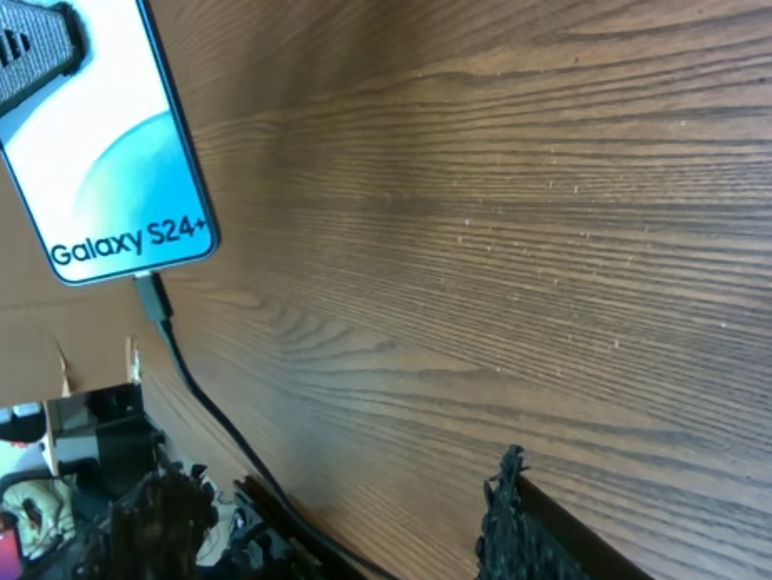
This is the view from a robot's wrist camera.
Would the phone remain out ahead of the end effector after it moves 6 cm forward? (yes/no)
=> Yes.
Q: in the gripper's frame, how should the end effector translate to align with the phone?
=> Left: 9.7 cm and up: 4.1 cm.
